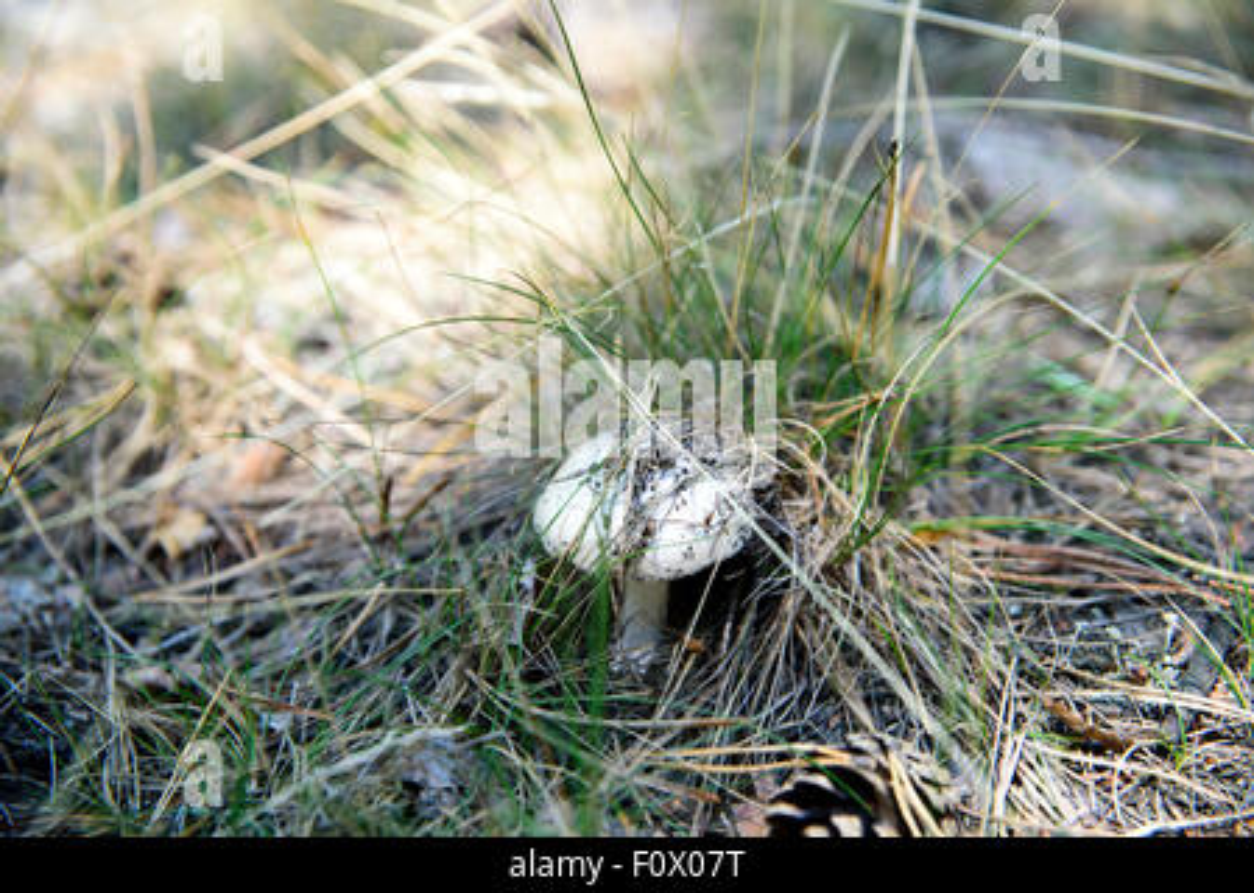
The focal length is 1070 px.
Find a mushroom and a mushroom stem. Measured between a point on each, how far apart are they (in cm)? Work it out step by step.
Mushroom: pixel (652, 514), depth ~ 29.2 cm
Mushroom stem: pixel (643, 612), depth ~ 31.6 cm
Difference in the image plane ~ 3.1 cm
Depth difference = 31.6 - 29.2 = 2.4 cm
Distance = sqrt(difference in the image plane**2 + depth difference**2) = sqrt(3.1**2 + 2.4**2) = 3.9 cm
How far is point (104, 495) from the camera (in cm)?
39.1
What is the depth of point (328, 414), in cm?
39.7
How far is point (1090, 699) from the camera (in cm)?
30.3
